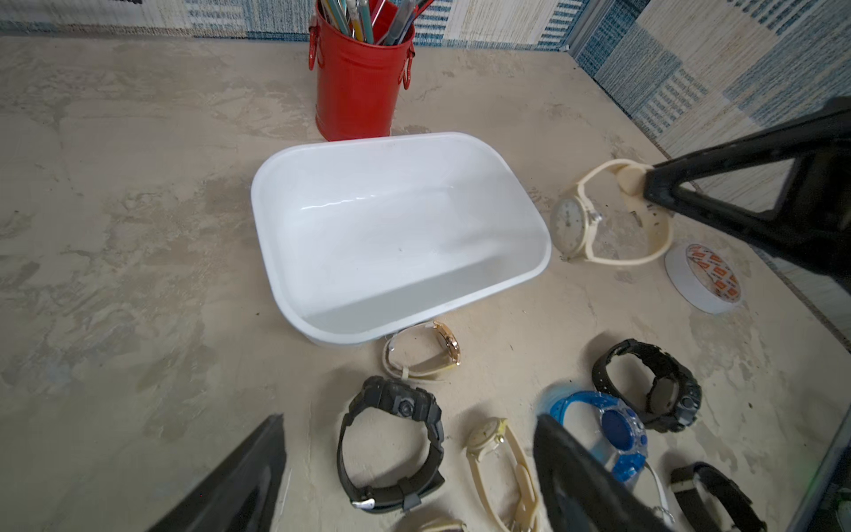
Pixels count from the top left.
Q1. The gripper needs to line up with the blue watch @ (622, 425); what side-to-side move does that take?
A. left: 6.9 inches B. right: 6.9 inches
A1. B. right: 6.9 inches

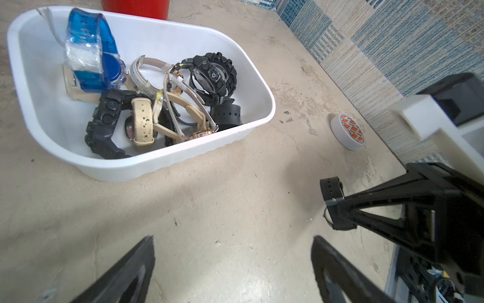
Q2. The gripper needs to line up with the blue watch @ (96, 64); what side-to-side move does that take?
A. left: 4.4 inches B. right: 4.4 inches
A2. A. left: 4.4 inches

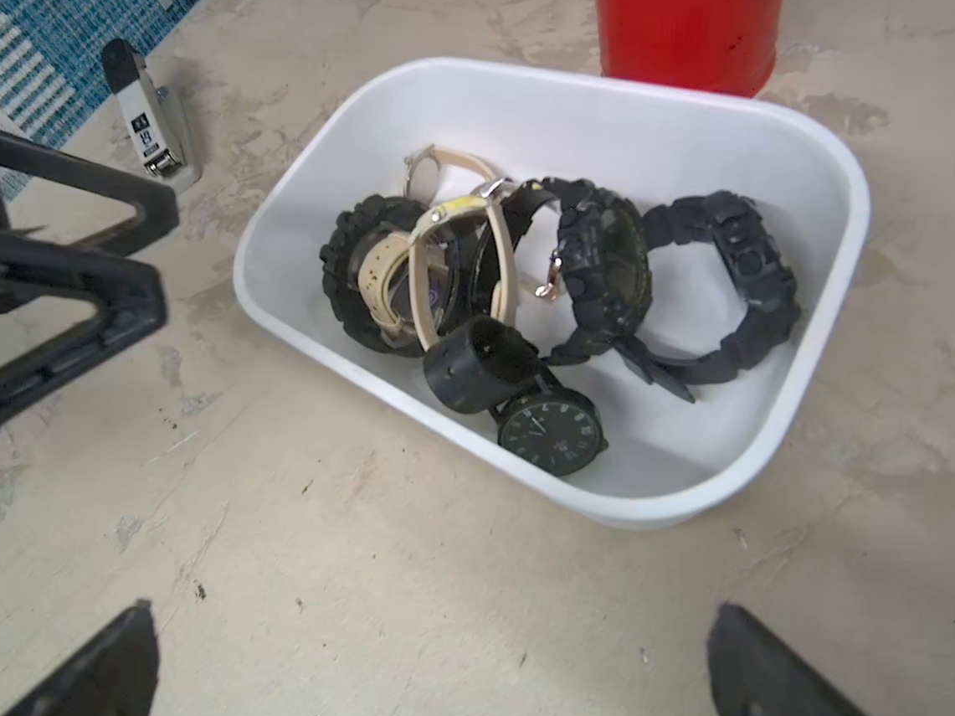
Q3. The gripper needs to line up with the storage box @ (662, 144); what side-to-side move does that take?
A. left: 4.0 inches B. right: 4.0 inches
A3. B. right: 4.0 inches

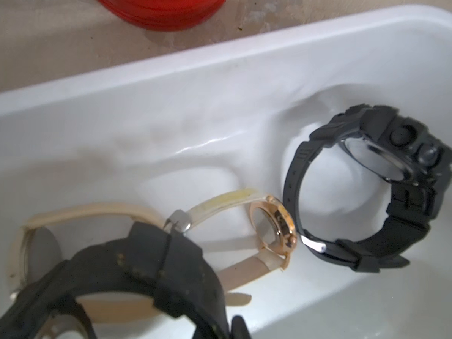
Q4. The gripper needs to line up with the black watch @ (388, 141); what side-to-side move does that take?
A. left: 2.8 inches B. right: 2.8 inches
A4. B. right: 2.8 inches

